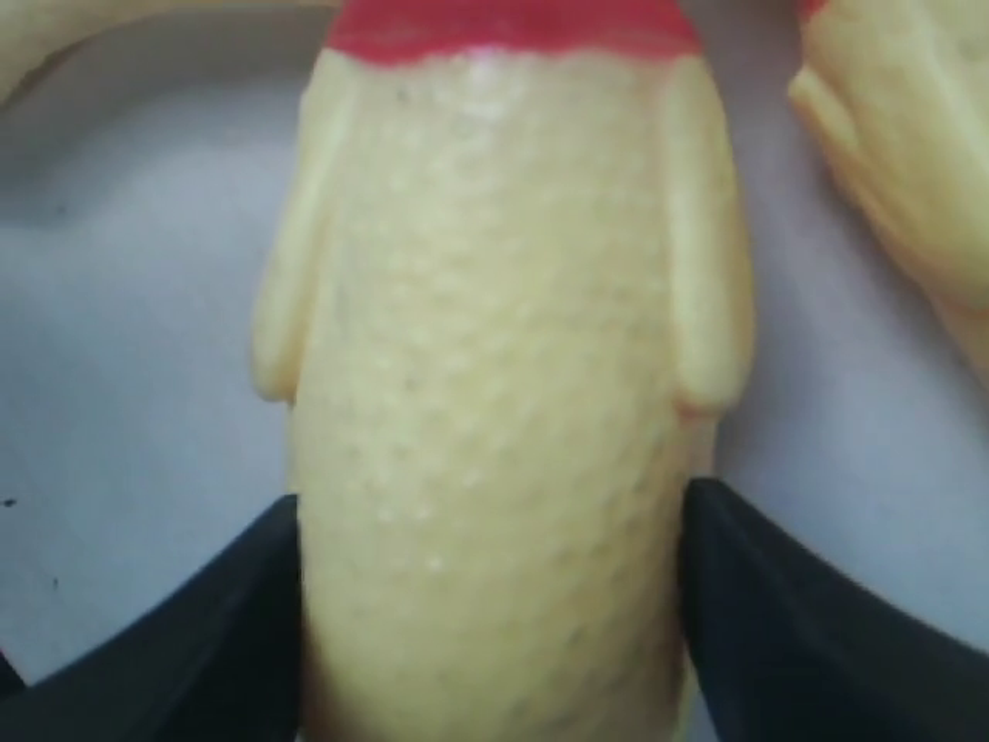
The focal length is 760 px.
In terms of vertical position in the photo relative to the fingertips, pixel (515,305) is further up.
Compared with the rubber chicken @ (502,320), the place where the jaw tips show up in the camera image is lower.
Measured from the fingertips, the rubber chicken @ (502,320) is 1.7 in away.
